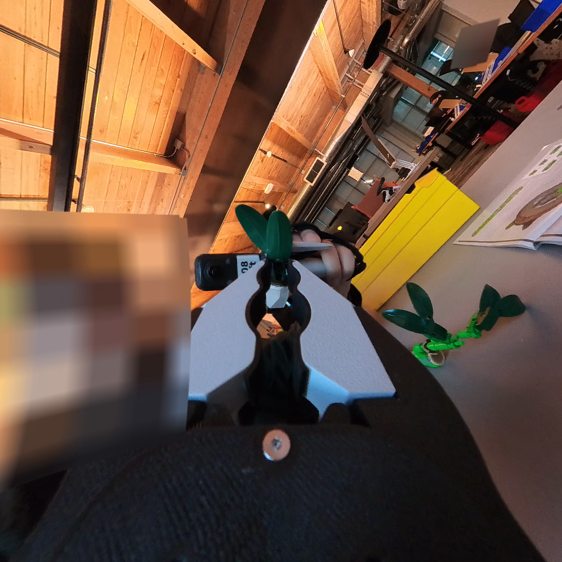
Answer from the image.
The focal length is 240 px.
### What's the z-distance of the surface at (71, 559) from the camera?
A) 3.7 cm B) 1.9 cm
A)

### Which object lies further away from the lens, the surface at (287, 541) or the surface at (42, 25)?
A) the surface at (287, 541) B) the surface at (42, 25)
B)

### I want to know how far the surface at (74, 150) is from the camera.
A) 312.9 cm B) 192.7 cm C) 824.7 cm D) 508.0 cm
B)

